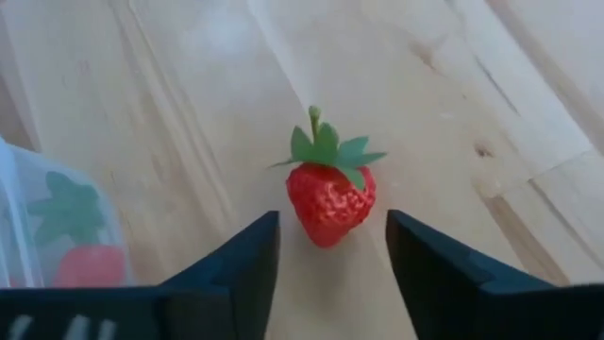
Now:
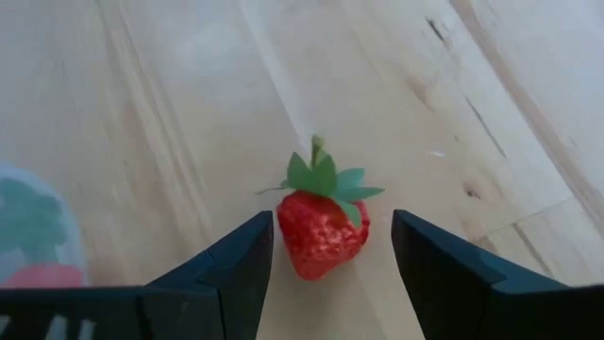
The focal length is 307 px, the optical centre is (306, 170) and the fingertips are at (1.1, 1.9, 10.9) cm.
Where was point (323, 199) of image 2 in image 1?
[328, 168]
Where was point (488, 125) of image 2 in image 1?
[498, 81]
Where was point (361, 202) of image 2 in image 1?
[365, 167]
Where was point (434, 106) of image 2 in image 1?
[440, 68]
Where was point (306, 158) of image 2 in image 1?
[308, 130]
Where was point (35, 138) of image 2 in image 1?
[69, 134]
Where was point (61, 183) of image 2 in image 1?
[96, 173]
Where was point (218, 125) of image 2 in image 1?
[230, 110]
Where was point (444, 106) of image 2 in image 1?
[451, 67]
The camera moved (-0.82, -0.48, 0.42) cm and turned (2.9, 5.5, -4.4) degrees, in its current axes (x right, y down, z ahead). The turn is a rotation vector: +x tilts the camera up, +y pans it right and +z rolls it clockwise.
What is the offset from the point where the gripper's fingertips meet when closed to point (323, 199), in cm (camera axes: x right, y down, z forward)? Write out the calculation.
Same point in image 1: (328, 168)
Lens distortion: small
Without the rotation = (328, 168) rotated by (-2.9, -5.5, 4.4) degrees = (298, 184)
Disparity in x = 298 - 323 = -25 px
Pixels from centre = 298 - 306 = -8 px
Depth = (focal length * move right - pixels from centre * move ahead) / disparity = (307 * (-0.82) - (-8) * 0.42) / (-25) = (-251.74 - (-3.36)) / (-25) = -248.38 / (-25) = 9.9 cm
Right of the camera = (x - centre x) * depth / focal length = (323 - 306) * 9.9 / 307 = 0.5 cm
Down from the camera = (y - centre y) * depth / focal length = (199 - 170) * 9.9 / 307 = 0.9 cm
From the fingertips = (right, down, depth) - fingertips = (0.5, 0.9, 9.9) - (1.1, 1.9, 10.9) = (-0.6, -1.0, -1.0) cm
Between the fingers? maybe
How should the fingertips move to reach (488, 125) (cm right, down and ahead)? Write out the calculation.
Same point in image 1: (498, 81)
Lens distortion: small
Without the rotation = (498, 81) rotated by (-2.9, -5.5, 4.4) degrees = (462, 115)
Disparity in x = 462 - 488 = -26 px
Pixels from centre = 462 - 306 = 156 px
Depth = (focal length * move right - pixels from centre * move ahead) / disparity = (307 * (-0.82) - 156 * 0.42) / (-26) = (-251.74 - 65.52) / (-26) = -317.26 / (-26) = 12.2 cm
Right of the camera = (x - centre x) * depth / focal length = (488 - 306) * 12.2 / 307 = 7.2 cm
Down from the camera = (y - centre y) * depth / focal length = (125 - 170) * 12.2 / 307 = -1.8 cm
From the fingertips = (right, down, depth) - fingertips = (7.2, -1.8, 12.2) - (1.1, 1.9, 10.9) = (6.1, -3.7, 1.3) cm
Between the fingers? no
